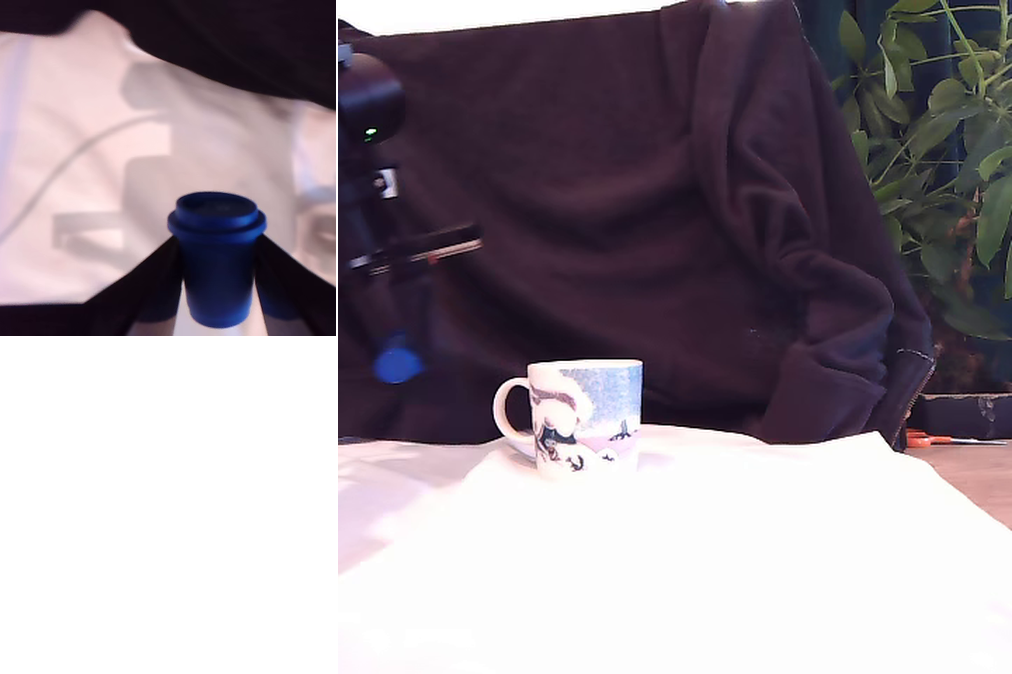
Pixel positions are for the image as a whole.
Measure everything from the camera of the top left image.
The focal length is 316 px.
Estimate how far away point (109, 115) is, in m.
0.19
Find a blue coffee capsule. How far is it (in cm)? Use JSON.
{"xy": [216, 255], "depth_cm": 10.3}
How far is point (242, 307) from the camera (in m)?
0.11
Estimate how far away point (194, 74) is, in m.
0.21
